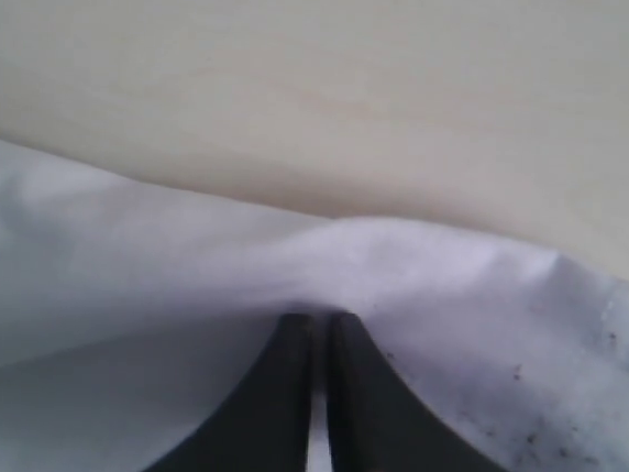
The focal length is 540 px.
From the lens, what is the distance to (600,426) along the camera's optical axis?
116 millimetres

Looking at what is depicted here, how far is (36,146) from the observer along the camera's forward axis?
0.424ft

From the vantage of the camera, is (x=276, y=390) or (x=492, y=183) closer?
(x=276, y=390)

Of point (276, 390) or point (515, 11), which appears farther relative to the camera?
point (515, 11)

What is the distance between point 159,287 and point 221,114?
0.04m

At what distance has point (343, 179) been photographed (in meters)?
0.13

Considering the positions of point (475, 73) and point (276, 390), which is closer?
point (276, 390)

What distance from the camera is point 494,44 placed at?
0.12 meters

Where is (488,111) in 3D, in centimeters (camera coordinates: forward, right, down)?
(12.6, 4.1, -2.9)

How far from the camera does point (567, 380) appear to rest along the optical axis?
11.7 centimetres

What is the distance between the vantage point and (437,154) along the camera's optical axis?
12.6 centimetres

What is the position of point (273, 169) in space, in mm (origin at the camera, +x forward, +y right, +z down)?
(128, -10, -16)

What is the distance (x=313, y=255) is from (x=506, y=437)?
0.06 meters

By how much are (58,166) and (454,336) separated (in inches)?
3.77

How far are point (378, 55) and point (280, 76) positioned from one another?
0.078 feet

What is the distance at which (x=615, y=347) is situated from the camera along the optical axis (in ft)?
0.39

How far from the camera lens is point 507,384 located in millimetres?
119

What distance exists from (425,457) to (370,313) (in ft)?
0.17

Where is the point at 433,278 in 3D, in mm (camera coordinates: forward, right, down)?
(119, 26, 9)

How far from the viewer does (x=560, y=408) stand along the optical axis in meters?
0.12
